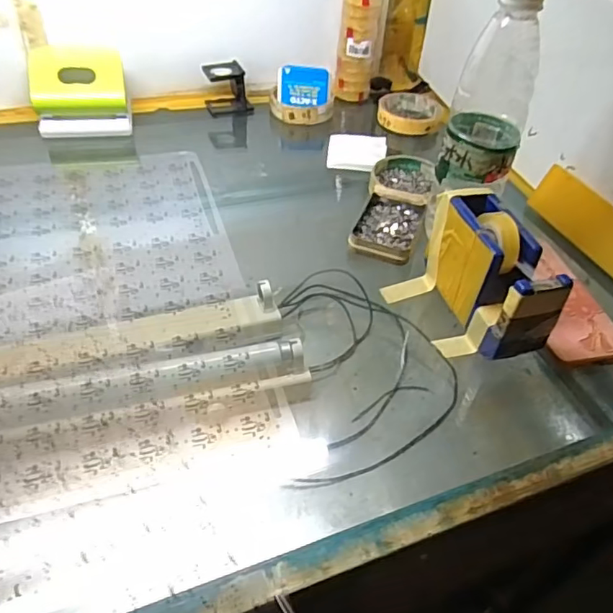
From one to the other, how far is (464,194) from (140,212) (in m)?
0.313

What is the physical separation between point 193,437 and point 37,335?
15.7 cm

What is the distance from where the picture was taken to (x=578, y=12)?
52.6 centimetres

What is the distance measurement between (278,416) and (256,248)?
0.532 metres

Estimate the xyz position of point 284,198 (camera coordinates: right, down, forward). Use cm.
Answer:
(-3.2, -16.9, 87.0)

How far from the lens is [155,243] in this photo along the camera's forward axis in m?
0.514

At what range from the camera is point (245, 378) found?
1.304 ft

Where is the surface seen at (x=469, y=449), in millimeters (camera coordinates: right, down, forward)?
(176, 154, 557)

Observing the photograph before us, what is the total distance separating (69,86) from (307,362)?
0.411 m

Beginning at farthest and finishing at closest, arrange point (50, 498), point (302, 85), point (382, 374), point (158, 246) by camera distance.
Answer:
1. point (302, 85)
2. point (382, 374)
3. point (158, 246)
4. point (50, 498)

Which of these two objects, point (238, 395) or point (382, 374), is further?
point (382, 374)

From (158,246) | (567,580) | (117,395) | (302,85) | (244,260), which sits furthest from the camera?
(567,580)

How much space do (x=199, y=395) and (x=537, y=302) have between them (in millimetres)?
253

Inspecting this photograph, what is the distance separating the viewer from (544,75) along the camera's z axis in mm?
583

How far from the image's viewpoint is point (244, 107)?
0.730 meters

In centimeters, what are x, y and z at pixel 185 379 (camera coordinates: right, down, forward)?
(-8.7, 5.4, 39.3)

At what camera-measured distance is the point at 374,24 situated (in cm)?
72.7

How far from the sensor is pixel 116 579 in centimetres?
27.7

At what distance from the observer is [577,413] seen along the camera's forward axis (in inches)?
23.42

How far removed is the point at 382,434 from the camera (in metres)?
0.567

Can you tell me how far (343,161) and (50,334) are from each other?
0.373m

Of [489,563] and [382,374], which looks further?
[489,563]

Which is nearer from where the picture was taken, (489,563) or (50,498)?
(50,498)
